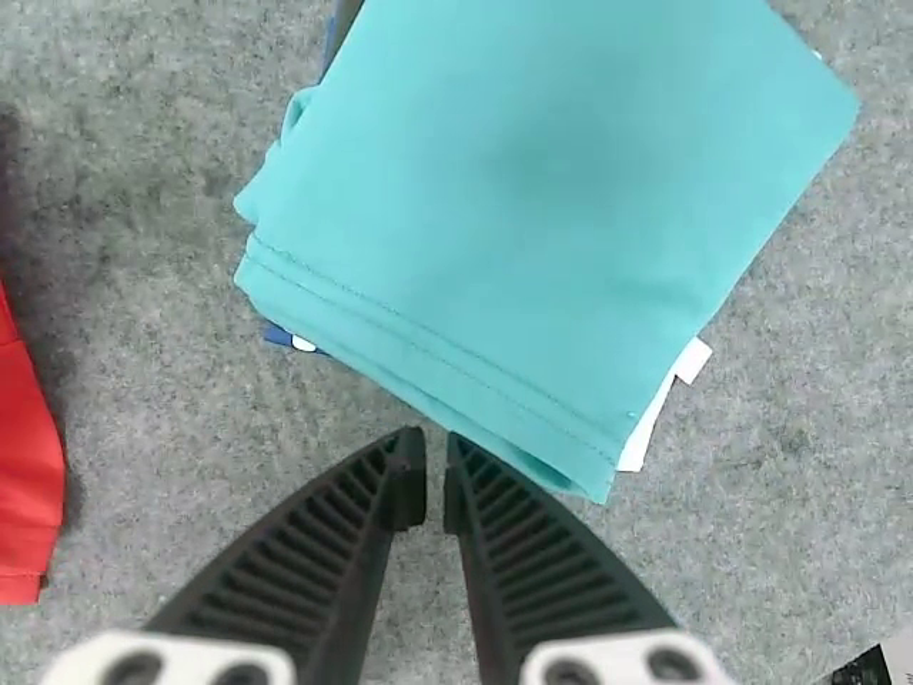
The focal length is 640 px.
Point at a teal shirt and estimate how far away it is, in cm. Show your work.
Pixel: (544, 214)
Edges: (343, 45), (725, 298)
Size in the image = √((725 - 343)² + (298 - 45)²) = 458 px
Real size ≈ 14.0 cm
Distance from the camera = focal length × real size / size in the image = 640 × 14.0 / 458 = 19.6 cm
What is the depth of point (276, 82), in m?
0.258
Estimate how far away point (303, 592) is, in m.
0.089
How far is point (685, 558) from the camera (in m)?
0.292
